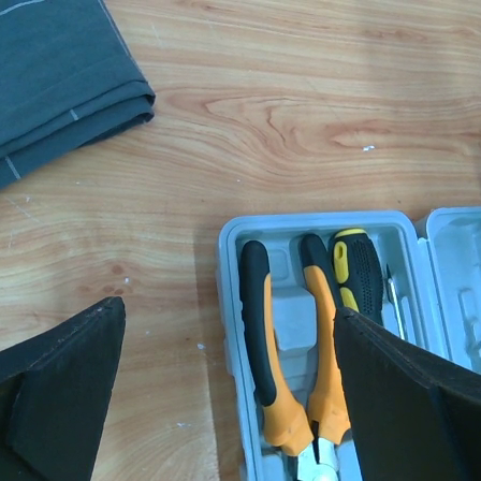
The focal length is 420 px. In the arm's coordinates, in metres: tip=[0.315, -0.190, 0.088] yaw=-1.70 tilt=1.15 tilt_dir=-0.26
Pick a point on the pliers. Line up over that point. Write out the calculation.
Pliers: pixel (307, 437)
Spot straight below the gripper: (187, 330)
Error right in the picture ≈ 0.056 m
Error up in the picture ≈ -0.050 m
Picture right, in the arm's axes = (cos(yaw), sin(yaw)) = (cos(-1.70), sin(-1.70)) = (-0.129, -0.992)
Picture up, in the arm's axes = (-sin(yaw), cos(yaw)) = (0.992, -0.129)
Move = error right × picture right + error up × picture up = 0.056 × (-0.129, -0.992) + (-0.050) × (0.992, -0.129) = (-0.057, -0.049) m
New position = tip + move = (0.315, -0.190) + (-0.057, -0.049) = (0.258, -0.239) m
Length of the move = √((-0.057)² + (-0.049)²) = 0.075 m
Already lined up (within 0.02 m)? 0.075 ≥ 0.02, so no
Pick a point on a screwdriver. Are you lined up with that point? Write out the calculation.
Screwdriver: pixel (355, 258)
Spot straight below the gripper: (187, 330)
Error right in the picture ≈ 0.083 m
Error up in the picture ≈ 0.041 m
Picture right, in the arm's axes = (cos(yaw), sin(yaw)) = (cos(-1.70), sin(-1.70)) = (-0.129, -0.992)
Picture up, in the arm's axes = (-sin(yaw), cos(yaw)) = (0.992, -0.129)
Move = error right × picture right + error up × picture up = 0.083 × (-0.129, -0.992) + 0.041 × (0.992, -0.129) = (0.030, -0.088) m
New position = tip + move = (0.315, -0.190) + (0.030, -0.088) = (0.345, -0.278) m
Length of the move = √(0.030² + (-0.088)²) = 0.093 m
Lined up (within 0.02 m)? 0.093 ≥ 0.02, so no
